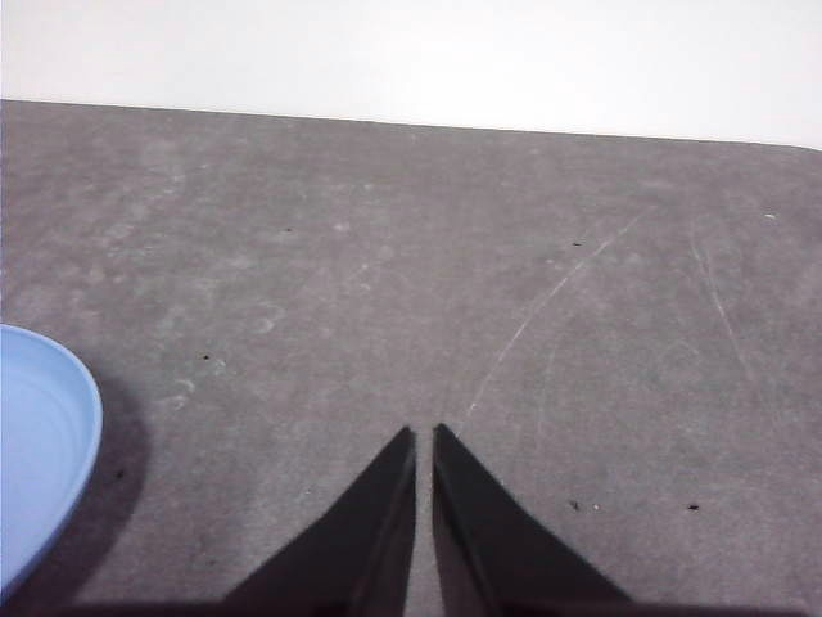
the blue plate at 40,450 side-to-side offset from the fingertips	166 mm left
the blue plate at 40,450 z distance from camera	252 mm
Vertical end effector aim correction toward the blue plate at 40,450 (wrist cam)	Down
